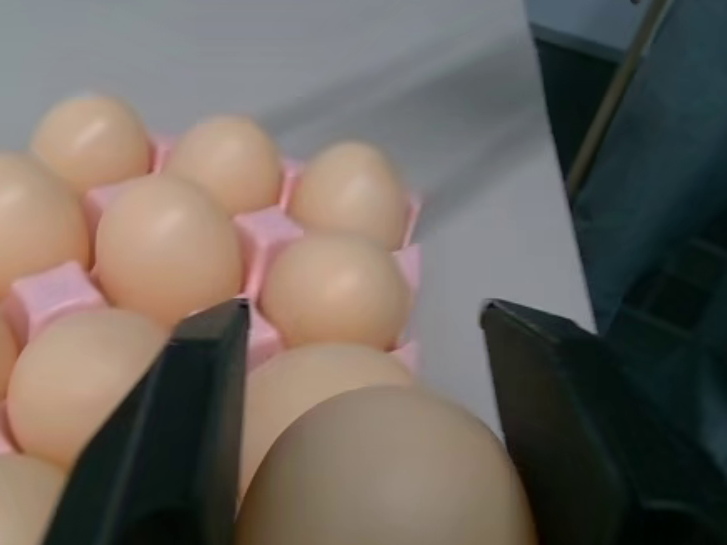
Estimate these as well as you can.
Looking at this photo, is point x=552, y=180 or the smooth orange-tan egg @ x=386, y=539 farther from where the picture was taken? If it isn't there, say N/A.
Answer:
point x=552, y=180
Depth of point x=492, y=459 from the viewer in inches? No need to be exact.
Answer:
about 3 in
